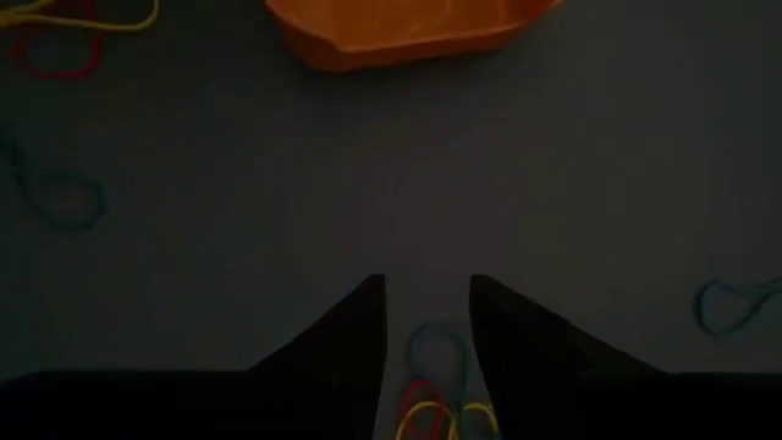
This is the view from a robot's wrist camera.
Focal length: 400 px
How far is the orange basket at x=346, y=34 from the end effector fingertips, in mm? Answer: Something like 178 mm.
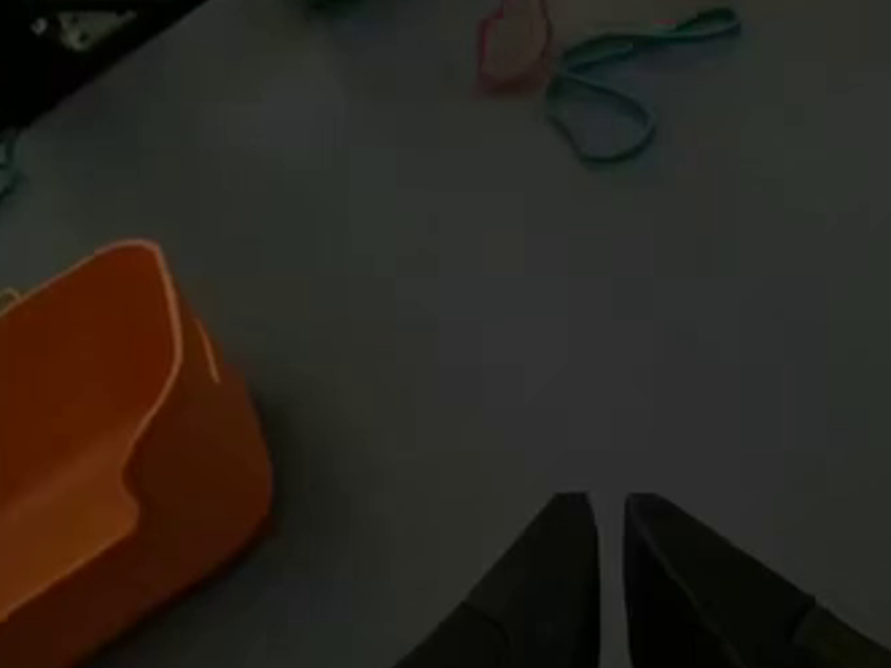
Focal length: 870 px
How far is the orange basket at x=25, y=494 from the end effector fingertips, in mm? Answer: Something like 270 mm.
